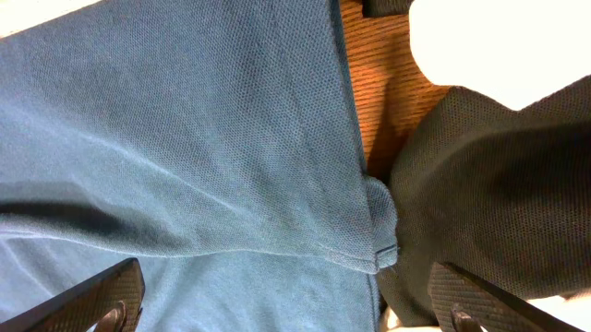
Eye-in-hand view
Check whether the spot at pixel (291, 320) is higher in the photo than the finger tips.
no

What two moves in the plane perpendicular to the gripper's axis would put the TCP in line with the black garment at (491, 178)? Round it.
0.07 m right and 0.02 m up

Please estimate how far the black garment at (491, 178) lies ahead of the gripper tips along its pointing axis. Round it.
0.02 m

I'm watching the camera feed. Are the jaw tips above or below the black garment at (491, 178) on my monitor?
below

